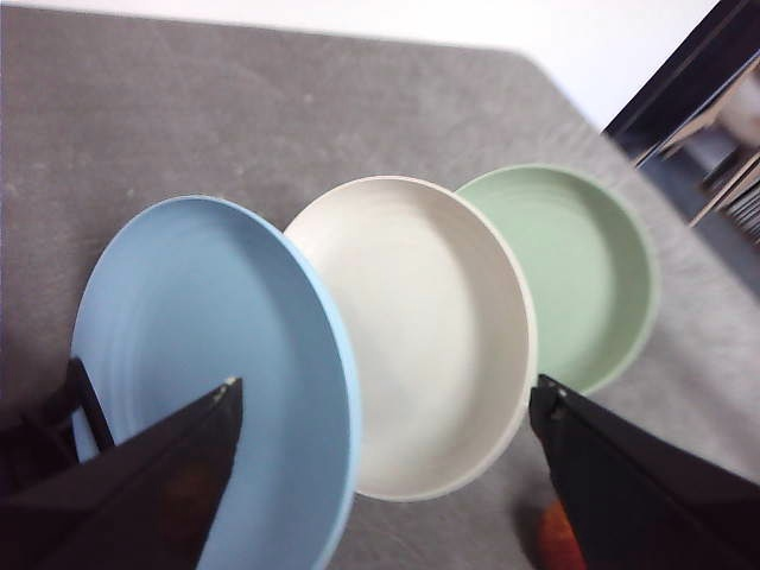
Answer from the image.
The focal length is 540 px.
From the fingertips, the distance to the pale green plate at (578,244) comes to three hundred fifty-seven millimetres.
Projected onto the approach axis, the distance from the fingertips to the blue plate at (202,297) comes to one hundred fifty-six millimetres.
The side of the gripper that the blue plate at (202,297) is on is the left.
